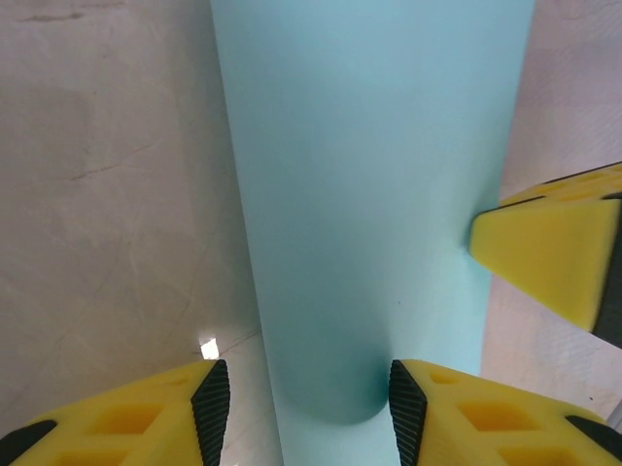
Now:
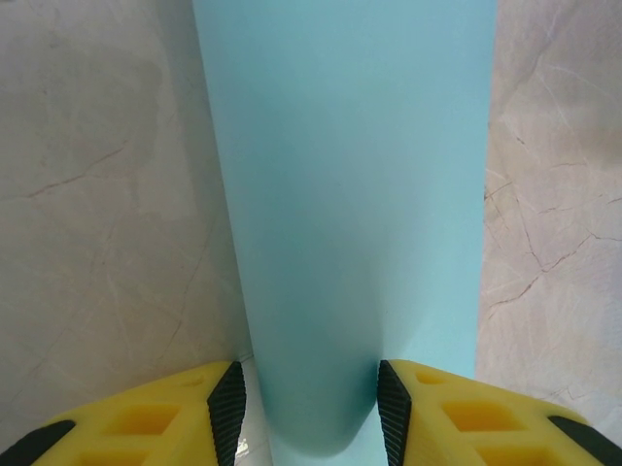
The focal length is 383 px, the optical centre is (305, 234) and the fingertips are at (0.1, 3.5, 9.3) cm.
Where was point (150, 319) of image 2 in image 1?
[163, 297]
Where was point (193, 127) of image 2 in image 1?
[209, 131]
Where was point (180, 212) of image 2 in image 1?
[195, 202]
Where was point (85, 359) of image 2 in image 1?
[104, 332]
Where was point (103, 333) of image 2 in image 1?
[122, 308]
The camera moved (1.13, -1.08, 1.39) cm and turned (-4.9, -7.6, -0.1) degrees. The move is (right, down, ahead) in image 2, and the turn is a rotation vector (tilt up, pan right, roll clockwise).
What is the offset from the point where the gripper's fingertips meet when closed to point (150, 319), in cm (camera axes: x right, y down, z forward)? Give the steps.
Match in image 1: (163, 297)
Lens distortion: small
With the camera's turn undone = (163, 297) rotated by (4.9, 7.6, 0.1) degrees = (219, 262)
Shift in x = 219 − 150 = 69 px
Pixels from centre = 219 − 305 = -86 px
Depth = (focal length × move right − pixels from centre × move ahead) ÷ shift = (383 × 1.13 − (-86) × 1.39) ÷ 69 = (432.79 − (-119.54)) ÷ 69 = 552.33 ÷ 69 = 8.0 cm
Right of the camera = (x − centre x) × depth ÷ focal length = (150 − 305) × 8.0 ÷ 383 = -3.2 cm
Down from the camera = (y − centre y) × depth ÷ focal length = (319 − 234) × 8.0 ÷ 383 = 1.8 cm
Offset = (right, down, depth) − fingertips = (-3.2, 1.8, 8.0) − (0.1, 3.5, 9.3) = (-3.3, -1.7, -1.3) cm
Between the fingers? no
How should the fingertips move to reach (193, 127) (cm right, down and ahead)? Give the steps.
Match in image 1: (209, 131)
Lens distortion: small
With the camera's turn undone = (209, 131) rotated by (4.9, 7.6, 0.1) degrees = (260, 98)
Shift in x = 260 − 193 = 67 px
Pixels from centre = 260 − 305 = -45 px
Depth = (focal length × move right − pixels from centre × move ahead) ÷ shift = (383 × 1.13 − (-45) × 1.39) ÷ 67 = (432.79 − (-62.55)) ÷ 67 = 495.34 ÷ 67 = 7.4 cm
Right of the camera = (x − centre x) × depth ÷ focal length = (193 − 305) × 7.4 ÷ 383 = -2.2 cm
Down from the camera = (y − centre y) × depth ÷ focal length = (127 − 234) × 7.4 ÷ 383 = -2.1 cm
Offset = (right, down, depth) − fingertips = (-2.2, -2.1, 7.4) − (0.1, 3.5, 9.3) = (-2.3, -5.6, -1.9) cm
Between the fingers? no
